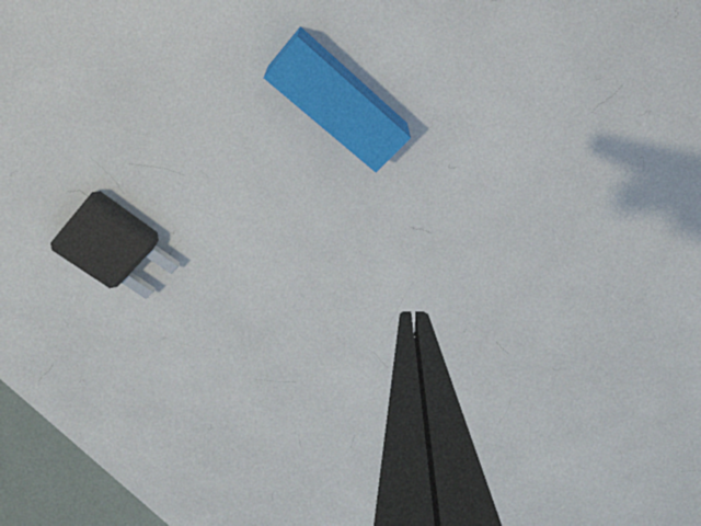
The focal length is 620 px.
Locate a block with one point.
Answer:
(337, 100)

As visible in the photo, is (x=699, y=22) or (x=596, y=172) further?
(x=596, y=172)

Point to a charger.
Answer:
(111, 244)

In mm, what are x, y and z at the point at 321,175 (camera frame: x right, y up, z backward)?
(-14, 42, -299)

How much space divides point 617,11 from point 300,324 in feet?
0.706

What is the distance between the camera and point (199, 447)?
401mm

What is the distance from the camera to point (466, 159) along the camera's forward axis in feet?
0.969

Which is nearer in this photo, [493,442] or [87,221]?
[87,221]

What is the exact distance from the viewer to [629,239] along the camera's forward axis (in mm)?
319

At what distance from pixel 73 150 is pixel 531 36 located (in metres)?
0.213

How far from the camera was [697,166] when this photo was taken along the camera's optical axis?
29.8 cm

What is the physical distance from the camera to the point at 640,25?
0.263 m

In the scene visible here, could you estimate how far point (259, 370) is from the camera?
36.6cm

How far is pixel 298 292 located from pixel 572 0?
18.9 centimetres

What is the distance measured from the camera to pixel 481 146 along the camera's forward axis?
292 mm

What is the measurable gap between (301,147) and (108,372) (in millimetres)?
183

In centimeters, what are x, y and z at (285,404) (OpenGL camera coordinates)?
(-4.0, -8.6, -38.1)

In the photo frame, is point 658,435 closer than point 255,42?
No

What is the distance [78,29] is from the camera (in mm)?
263
